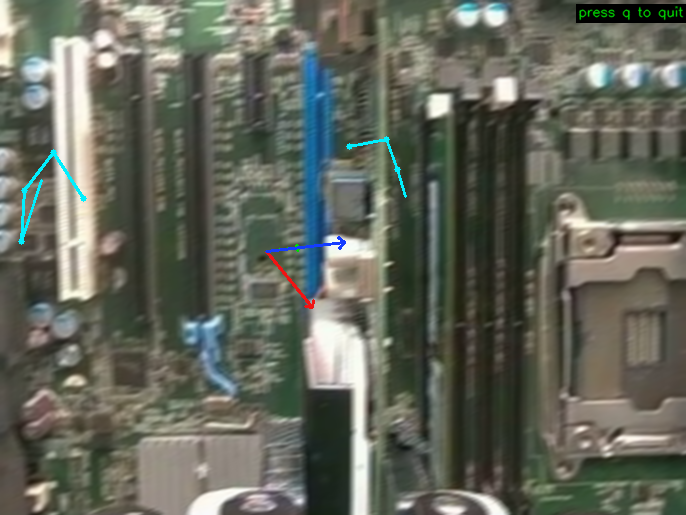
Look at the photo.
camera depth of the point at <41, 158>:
0.25 m.
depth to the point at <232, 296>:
0.26 m.
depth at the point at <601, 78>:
0.26 m.
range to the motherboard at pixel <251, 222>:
0.26 m.
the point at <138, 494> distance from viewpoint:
0.27 m.
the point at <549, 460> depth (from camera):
0.28 m.
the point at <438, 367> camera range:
0.25 m.
